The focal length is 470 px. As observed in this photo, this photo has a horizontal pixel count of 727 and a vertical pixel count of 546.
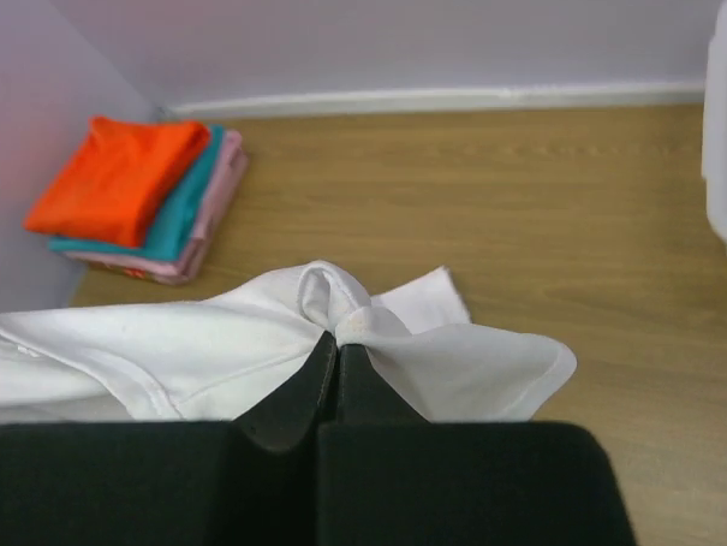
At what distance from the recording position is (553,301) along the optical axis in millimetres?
454

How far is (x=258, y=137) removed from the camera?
2.319 ft

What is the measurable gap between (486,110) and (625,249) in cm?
24.2

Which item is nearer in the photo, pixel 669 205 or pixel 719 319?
pixel 719 319

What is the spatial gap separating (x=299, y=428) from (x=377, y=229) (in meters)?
0.491

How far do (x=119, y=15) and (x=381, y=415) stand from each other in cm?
78.3

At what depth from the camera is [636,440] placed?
1.254 feet

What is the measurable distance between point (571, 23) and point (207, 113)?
56.6 cm

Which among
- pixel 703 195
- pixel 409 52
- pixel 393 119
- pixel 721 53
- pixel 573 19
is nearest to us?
pixel 721 53

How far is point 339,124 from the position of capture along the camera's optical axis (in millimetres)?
658

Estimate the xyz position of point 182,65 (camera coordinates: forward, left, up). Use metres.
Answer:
(0.729, 0.282, 0.322)

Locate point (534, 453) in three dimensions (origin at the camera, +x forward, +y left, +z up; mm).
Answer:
(32, -12, -12)

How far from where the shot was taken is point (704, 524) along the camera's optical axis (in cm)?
34.6

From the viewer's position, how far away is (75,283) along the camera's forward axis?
715mm

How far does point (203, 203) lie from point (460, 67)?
1.204 ft

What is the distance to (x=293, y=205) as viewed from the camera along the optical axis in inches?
24.51

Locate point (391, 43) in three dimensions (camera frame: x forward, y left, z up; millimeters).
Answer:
(578, -34, 280)

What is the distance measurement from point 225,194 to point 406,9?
0.328 metres

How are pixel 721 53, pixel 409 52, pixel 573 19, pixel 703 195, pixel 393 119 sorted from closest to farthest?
1. pixel 721 53
2. pixel 703 195
3. pixel 573 19
4. pixel 409 52
5. pixel 393 119

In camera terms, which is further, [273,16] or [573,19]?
[273,16]

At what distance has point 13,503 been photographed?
0.031 metres

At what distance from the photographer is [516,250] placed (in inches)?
19.25

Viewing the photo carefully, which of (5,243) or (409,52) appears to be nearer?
(409,52)
